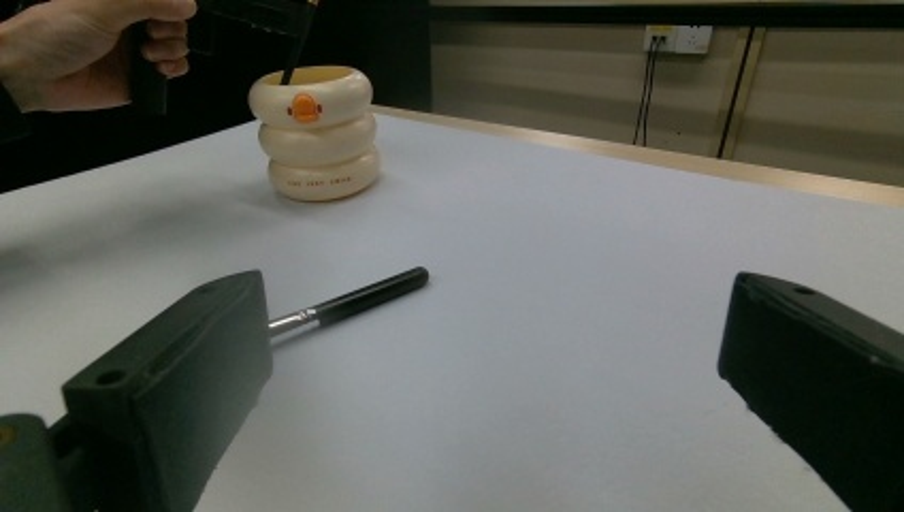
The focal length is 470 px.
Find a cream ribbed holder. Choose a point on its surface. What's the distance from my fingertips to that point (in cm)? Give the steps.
Where the fingertips would meet: at (488, 282), depth ≈ 11.2 cm
Cream ribbed holder: at (312, 112), depth ≈ 35.6 cm
Forward = object depth - fingertip depth = 35.6 - 11.2 = 24.4 cm
Right of the fingertips ≈ -11.6 cm
Down from the fingertips ≈ -11.7 cm
Total distance = √(forward² + right² + down²) = √(24.4² + (-11.6)² + (-11.7)²) = 29.4 cm
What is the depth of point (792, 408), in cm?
7.2
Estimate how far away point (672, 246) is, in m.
0.315
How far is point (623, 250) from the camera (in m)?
0.314
